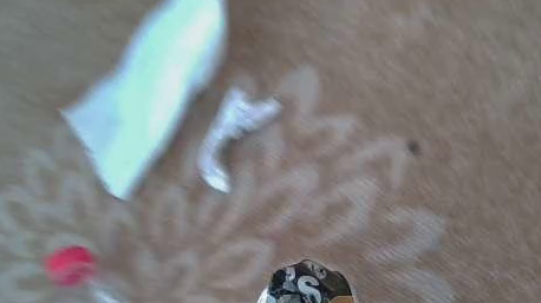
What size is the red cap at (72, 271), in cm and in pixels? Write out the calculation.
Actual span ≈ 2.9 cm
Endpoints: (65, 248), (76, 284)
Span in the image = sqrt((76 - 65)^2 + (284 - 248)^2) = 38 px
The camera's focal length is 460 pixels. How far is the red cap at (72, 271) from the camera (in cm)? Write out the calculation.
Depth = focal length * actual span / span in the image = 460 * 2.9 / 38 = 35.1 cm
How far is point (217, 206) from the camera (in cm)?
35.4
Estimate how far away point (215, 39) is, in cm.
33.0
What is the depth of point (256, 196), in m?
0.346
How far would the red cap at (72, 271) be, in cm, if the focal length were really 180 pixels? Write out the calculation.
Depth = focal length * actual span / span in the image = 180 * 2.9 / 38 = 13.7 cm
